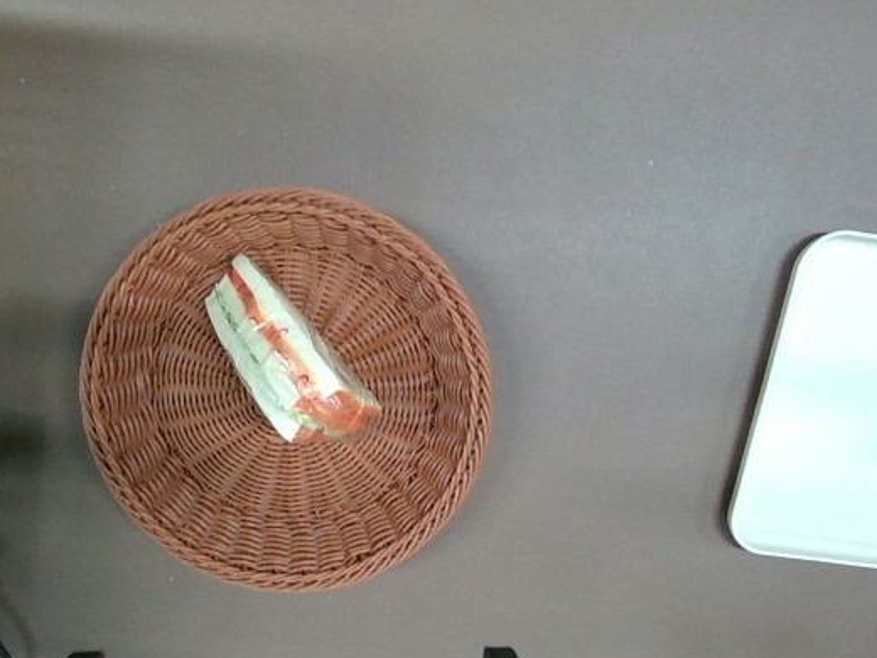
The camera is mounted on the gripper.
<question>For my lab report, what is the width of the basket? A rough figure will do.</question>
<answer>11 in</answer>
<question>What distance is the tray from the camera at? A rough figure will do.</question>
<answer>21 in</answer>
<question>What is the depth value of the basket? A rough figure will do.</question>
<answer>21 in</answer>
